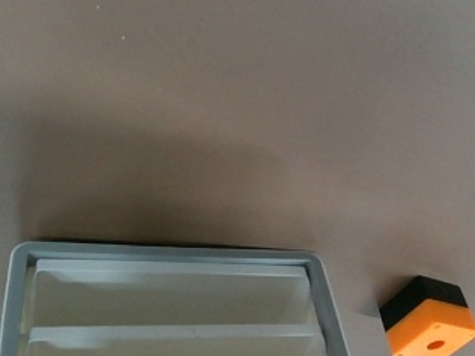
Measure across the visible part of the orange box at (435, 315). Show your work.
Physical size ≈ 9.8 cm
Edges: (388, 338), (465, 302)
Size in the image = √((465 - 388)² + (338 - 302)²) = 85 px
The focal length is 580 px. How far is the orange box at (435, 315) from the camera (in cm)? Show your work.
Depth = focal length · physical size / size in the image = 580 · 9.8 / 85 = 66.9 cm
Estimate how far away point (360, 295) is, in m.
0.671
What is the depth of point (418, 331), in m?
0.639
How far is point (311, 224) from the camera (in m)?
0.564
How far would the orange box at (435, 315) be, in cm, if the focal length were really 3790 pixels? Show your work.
Depth = focal length · physical size / size in the image = 3790 · 9.8 / 85 = 437.0 cm
